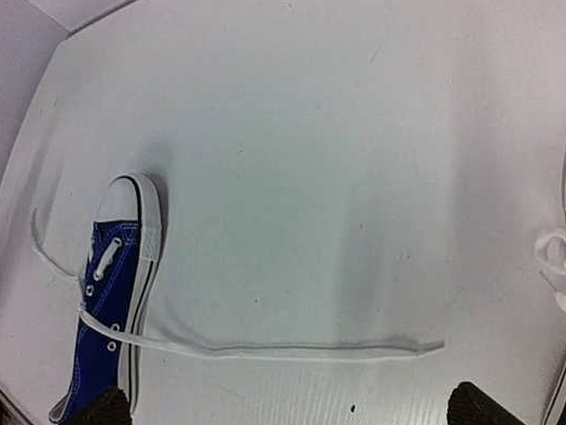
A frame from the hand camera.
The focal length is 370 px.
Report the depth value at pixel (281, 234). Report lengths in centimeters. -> ~28.9 cm
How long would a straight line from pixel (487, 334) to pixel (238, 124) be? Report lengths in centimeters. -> ~27.6 cm
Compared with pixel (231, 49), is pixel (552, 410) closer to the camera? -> yes
